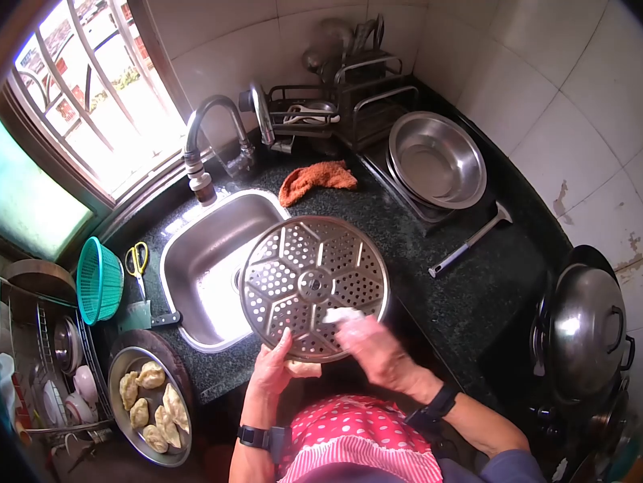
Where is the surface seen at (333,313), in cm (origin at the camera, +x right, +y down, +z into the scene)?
(1.9, 12.3, 41.1)

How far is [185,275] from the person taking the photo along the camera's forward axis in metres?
0.68

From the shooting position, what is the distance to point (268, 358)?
0.37 m

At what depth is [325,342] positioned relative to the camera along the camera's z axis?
400 millimetres

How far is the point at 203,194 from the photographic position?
0.44 metres

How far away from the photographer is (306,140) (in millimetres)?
686

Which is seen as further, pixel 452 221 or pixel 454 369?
pixel 452 221

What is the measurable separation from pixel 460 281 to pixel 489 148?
48.6cm

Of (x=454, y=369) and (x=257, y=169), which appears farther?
(x=257, y=169)

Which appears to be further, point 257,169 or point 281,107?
point 257,169

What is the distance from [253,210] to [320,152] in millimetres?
259

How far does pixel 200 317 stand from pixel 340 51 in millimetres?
813

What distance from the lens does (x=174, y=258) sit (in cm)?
63.2

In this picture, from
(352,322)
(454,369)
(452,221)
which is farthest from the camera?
(452,221)

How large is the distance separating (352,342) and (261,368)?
0.16 m

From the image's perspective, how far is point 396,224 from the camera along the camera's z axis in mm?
592

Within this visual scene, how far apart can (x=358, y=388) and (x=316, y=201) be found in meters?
0.79

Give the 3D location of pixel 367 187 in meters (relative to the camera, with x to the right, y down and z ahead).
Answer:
(0.121, -0.143, 0.637)

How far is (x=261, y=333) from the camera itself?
399 mm

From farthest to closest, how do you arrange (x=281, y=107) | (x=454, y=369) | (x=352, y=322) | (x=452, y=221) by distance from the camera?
(x=452, y=221) → (x=281, y=107) → (x=454, y=369) → (x=352, y=322)

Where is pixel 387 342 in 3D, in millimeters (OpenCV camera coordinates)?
(107, 165, 371)

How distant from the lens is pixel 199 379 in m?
0.47

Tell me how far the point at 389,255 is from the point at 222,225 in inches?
19.48
